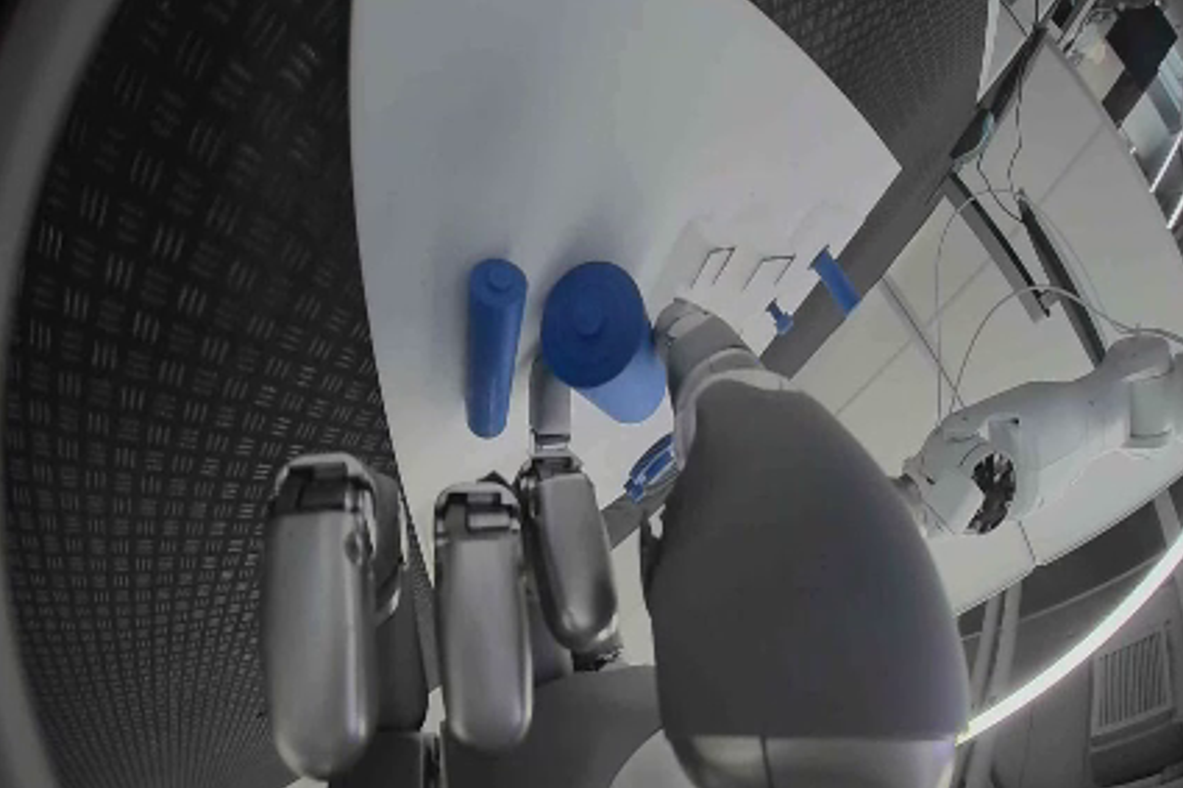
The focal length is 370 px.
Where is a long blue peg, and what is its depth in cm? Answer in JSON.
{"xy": [496, 343], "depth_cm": 8.6}
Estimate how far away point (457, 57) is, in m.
0.046
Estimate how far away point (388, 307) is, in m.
0.072
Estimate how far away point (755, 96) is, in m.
0.097
